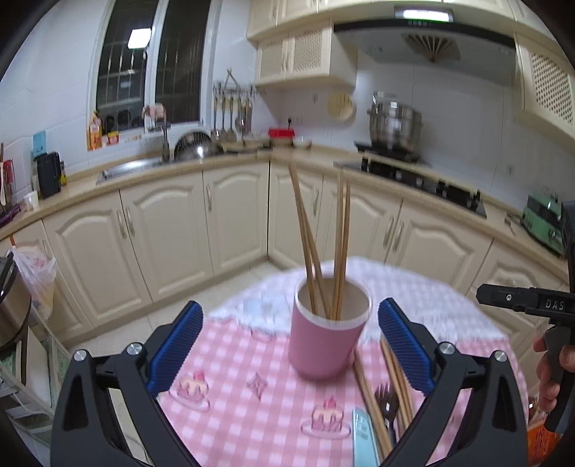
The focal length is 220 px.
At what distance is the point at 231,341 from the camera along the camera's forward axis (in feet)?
0.901

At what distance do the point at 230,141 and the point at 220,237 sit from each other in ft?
2.776

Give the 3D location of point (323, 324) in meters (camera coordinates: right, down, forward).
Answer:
(0.030, 0.075, 0.186)

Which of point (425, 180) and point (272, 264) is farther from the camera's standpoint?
point (272, 264)

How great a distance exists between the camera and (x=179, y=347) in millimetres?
79

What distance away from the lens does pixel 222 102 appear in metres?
1.397

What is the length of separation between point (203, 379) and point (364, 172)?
3.168 feet

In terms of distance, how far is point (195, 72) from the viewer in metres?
1.191

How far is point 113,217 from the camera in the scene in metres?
0.750

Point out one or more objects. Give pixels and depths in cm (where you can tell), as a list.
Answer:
- pink cup (325, 340): 19.3 cm
- light blue utensil (363, 438)
- plastic bag (34, 273)
- sink (129, 167)
- dark fork (386, 402): 18.9 cm
- pink checked tablecloth (252, 406): 19.5 cm

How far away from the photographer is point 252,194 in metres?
1.281

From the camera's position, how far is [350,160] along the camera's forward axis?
1.253 meters

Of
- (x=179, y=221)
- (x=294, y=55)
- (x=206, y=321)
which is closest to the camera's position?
(x=206, y=321)

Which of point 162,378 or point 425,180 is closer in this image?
point 162,378

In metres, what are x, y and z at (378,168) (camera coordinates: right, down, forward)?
(0.437, -0.353, 0.983)

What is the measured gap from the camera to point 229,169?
3.630 feet

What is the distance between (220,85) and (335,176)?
118.7 centimetres

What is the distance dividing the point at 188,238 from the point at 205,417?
104.0 centimetres
